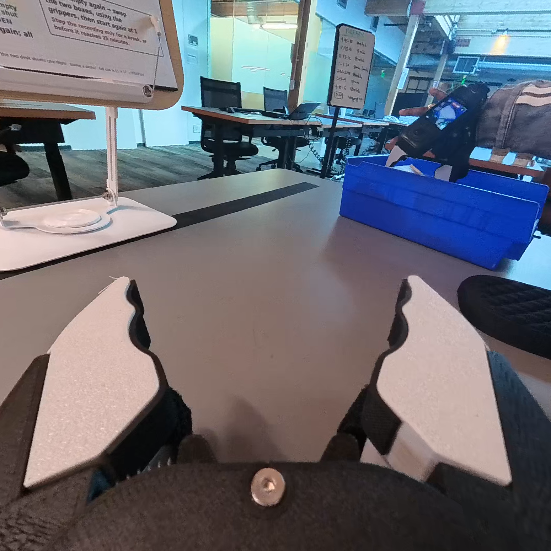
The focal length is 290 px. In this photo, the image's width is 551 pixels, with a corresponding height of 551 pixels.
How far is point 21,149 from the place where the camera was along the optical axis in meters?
3.656

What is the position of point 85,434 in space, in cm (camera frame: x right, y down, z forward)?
(-4.1, 3.4, 5.9)

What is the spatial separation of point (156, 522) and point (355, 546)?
0.101 feet

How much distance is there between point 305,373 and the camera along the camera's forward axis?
213 millimetres

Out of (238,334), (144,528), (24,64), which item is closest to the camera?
(144,528)

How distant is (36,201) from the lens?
2294 millimetres

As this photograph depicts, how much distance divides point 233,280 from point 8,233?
27.3cm

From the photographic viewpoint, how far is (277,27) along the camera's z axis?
5.110 meters

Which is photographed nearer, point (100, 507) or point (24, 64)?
point (100, 507)

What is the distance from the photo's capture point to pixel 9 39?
26.2 cm

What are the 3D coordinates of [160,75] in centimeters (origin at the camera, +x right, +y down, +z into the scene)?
(-14.6, -25.2, 37.6)

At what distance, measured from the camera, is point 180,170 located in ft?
12.356

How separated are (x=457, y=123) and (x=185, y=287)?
0.425m

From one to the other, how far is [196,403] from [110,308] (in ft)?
0.364

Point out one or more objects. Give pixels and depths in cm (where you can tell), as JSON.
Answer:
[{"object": "grey table", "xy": [261, 243], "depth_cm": 40.9}, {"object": "blue bin", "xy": [439, 207], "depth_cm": 43.5}, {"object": "white document stand", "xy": [58, 226], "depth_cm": 35.3}, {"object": "box", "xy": [405, 167]}]

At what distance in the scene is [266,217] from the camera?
50.4 centimetres

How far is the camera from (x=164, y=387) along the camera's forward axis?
0.227 feet
